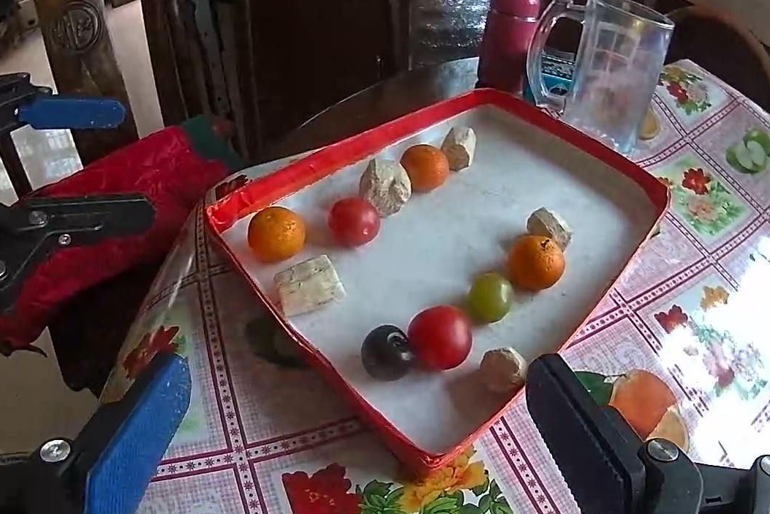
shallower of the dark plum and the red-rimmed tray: The dark plum.
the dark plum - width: 2.5 cm.
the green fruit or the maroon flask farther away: The maroon flask.
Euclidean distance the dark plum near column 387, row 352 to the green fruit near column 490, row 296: 6.9 cm.
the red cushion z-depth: 67.5 cm.
